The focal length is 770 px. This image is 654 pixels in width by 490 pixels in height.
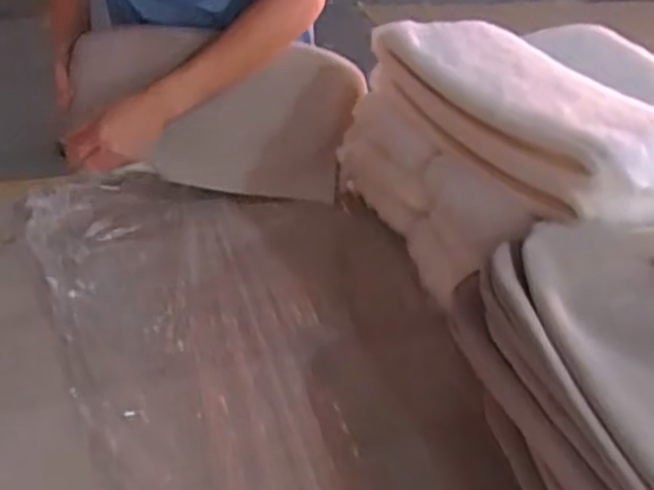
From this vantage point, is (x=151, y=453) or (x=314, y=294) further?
(x=314, y=294)

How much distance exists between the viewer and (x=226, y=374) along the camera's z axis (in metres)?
0.851

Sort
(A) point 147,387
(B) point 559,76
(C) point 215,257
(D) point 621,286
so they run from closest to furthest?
(D) point 621,286
(A) point 147,387
(B) point 559,76
(C) point 215,257

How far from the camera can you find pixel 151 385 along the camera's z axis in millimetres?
828

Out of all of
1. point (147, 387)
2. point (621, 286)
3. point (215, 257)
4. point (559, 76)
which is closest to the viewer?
point (621, 286)

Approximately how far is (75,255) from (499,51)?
617 mm

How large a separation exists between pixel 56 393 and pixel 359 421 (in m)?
0.323

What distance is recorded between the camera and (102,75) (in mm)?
1182

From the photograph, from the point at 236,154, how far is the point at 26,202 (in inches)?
11.96

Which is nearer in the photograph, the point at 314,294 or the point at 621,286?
the point at 621,286

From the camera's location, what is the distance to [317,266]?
103.7cm

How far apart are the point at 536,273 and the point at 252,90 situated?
1.871 feet

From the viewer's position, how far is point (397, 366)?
91.0cm

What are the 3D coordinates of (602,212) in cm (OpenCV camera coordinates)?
(27.8, -3.2, 77.6)

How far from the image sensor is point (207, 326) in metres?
0.922

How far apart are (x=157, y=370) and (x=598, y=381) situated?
463mm

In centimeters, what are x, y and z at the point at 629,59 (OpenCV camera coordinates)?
(44.7, -27.5, 113.1)

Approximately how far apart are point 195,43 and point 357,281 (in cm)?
42.8

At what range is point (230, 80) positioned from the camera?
3.724 ft

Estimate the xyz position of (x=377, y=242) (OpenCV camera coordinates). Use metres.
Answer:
(0.069, -0.004, 1.053)

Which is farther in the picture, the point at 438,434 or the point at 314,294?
the point at 314,294

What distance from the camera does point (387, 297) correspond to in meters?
0.983

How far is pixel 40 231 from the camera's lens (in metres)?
1.051
